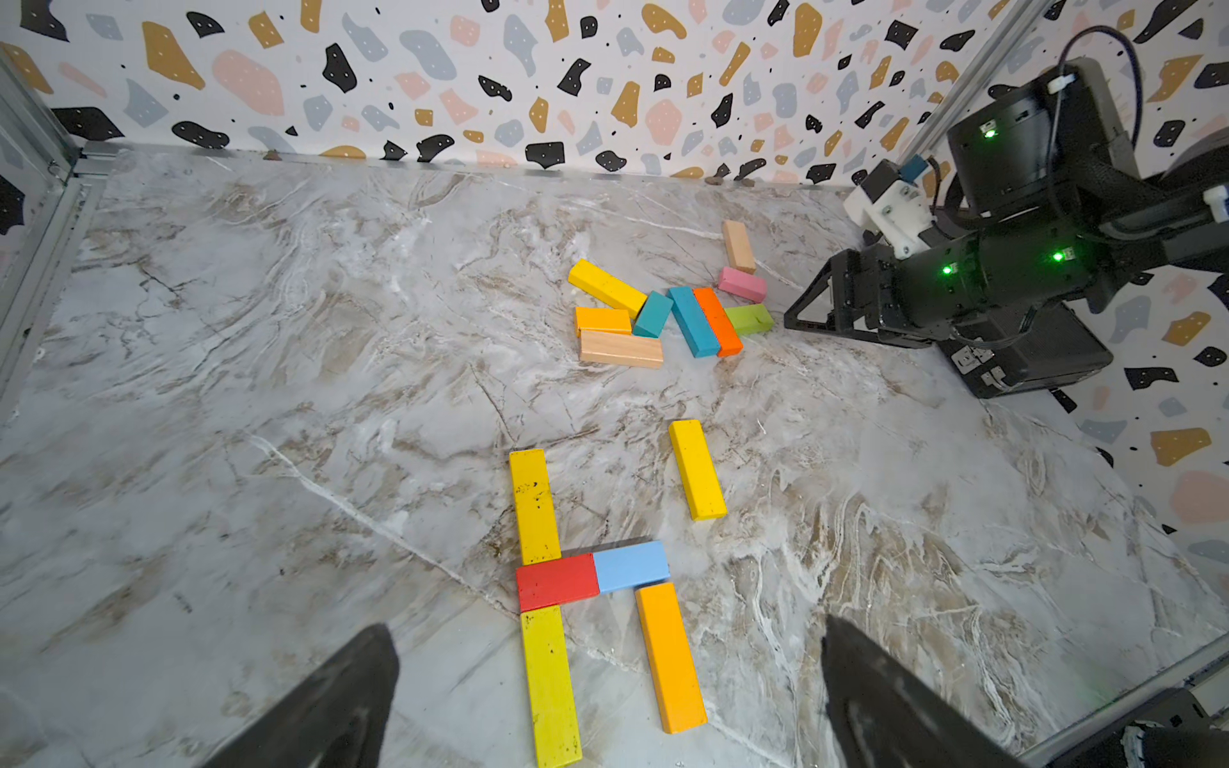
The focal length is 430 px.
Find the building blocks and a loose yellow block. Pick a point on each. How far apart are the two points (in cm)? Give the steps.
Building blocks: pixel (549, 684), depth ≈ 29.3 cm
Loose yellow block: pixel (697, 468), depth ≈ 40.2 cm
Offset across the image ≈ 17.3 cm
Depth offset = 40.2 − 29.3 = 10.9 cm
Total distance = √(offset across the image² + depth offset²) = √(17.3² + 10.9²) = 20.4 cm
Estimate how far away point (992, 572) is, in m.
0.43
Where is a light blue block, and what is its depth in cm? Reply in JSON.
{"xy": [630, 566], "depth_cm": 34.3}
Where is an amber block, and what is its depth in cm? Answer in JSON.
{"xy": [671, 655], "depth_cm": 31.9}
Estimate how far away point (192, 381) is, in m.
0.35
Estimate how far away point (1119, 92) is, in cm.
57.0
